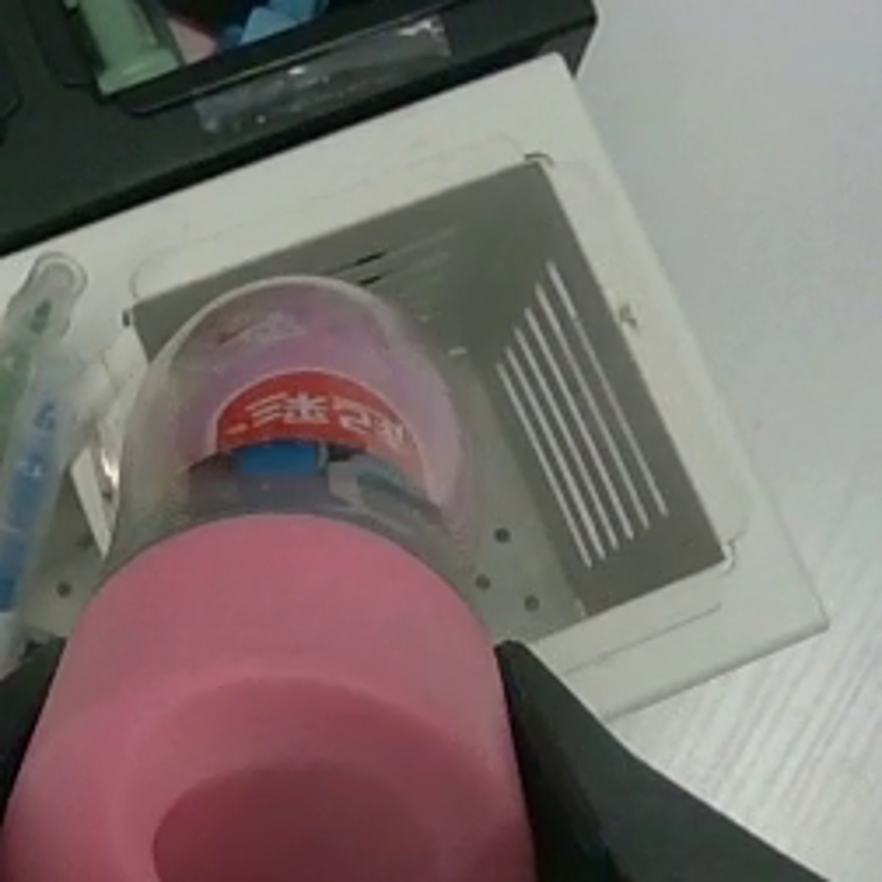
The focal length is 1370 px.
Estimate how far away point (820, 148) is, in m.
0.371
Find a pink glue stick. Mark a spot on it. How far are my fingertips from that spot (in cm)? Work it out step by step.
Where the fingertips would meet: at (275, 726), depth ≈ 14.8 cm
Pink glue stick: at (260, 876), depth ≈ 10.1 cm
Forward = object depth - fingertip depth = 10.1 - 14.8 = -4.7 cm
Right of the fingertips ≈ 0.1 cm
Down from the fingertips ≈ 0.3 cm
Total distance = √(forward² + right² + down²) = √((-4.7)² + 0.1² + 0.3²) = 4.7 cm
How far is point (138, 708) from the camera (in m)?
0.101
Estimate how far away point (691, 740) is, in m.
0.342
